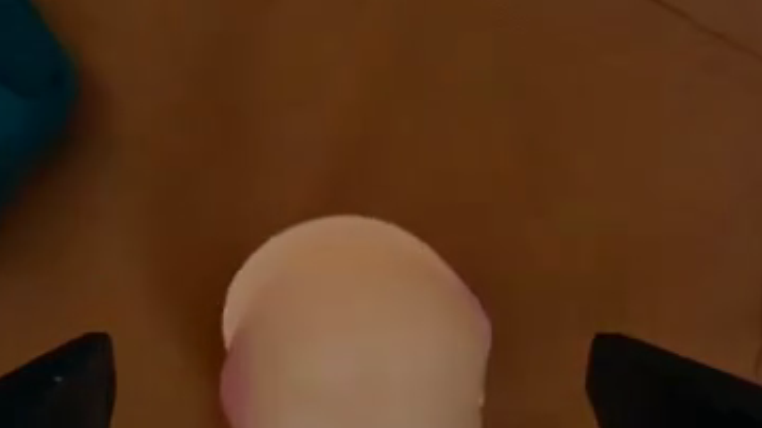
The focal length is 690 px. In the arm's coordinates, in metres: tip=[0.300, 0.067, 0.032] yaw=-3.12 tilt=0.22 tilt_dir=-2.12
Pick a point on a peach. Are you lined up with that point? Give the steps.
Peach: at (354, 371)
Spot straight below the gripper: (347, 358)
Error right in the image ≈ 0.002 m
Error up in the image ≈ -0.002 m
Image right, in the arm's axes = (cos(yaw), sin(yaw)) = (cos(-3.12), sin(-3.12)) = (-1.000, -0.022)
Image up, in the arm's axes = (-sin(yaw), cos(yaw)) = (0.022, -1.000)
Move = error right * image right + error up * image up = 0.002 * (-1.000, -0.022) + (-0.002) * (0.022, -1.000) = (-0.002, 0.002) m
Target = tip + move = (0.300, 0.067) + (-0.002, 0.002) = (0.298, 0.069) m
Length of the move = sqrt((-0.002)^2 + 0.002^2) = 0.003 m
Lined up (within 0.02 m)? 0.003 < 0.02, so yes
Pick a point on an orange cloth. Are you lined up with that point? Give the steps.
Orange cloth: at (628, 139)
Spot straight below the gripper: (347, 358)
Error right in the image ≈ 0.071 m
Error up in the image ≈ 0.036 m
Image right, in the arm's axes = (cos(yaw), sin(yaw)) = (cos(-3.12), sin(-3.12)) = (-1.000, -0.022)
Image up, in the arm's axes = (-sin(yaw), cos(yaw)) = (0.022, -1.000)
Move = error right * image right + error up * image up = 0.071 * (-1.000, -0.022) + 0.036 * (0.022, -1.000) = (-0.070, -0.038) m
Target = tip + move = (0.300, 0.067) + (-0.070, -0.038) = (0.230, 0.029) m
Length of the move = sqrt((-0.070)^2 + (-0.038)^2) = 0.080 m
Lined up (within 0.02 m)? 0.080 >= 0.02, so no
